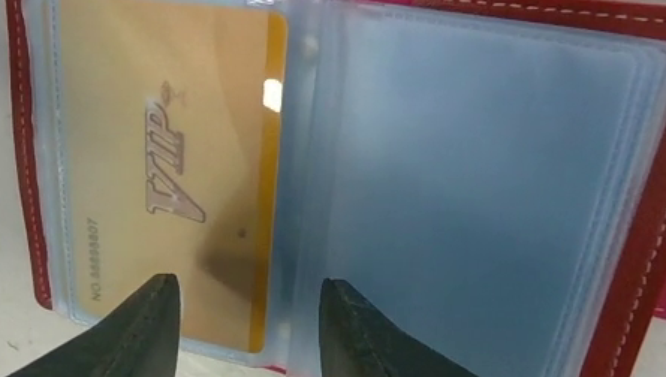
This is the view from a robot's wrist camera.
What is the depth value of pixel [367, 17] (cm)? 13.0 centimeters or so.
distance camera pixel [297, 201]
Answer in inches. The camera is 5.8 inches from pixel [297, 201].
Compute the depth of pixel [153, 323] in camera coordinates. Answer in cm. Approximately 10.6 centimeters.
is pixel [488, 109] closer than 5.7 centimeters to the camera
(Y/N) N
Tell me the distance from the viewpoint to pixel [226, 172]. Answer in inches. Maybe 5.9 inches.
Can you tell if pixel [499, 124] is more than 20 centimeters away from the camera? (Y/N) N
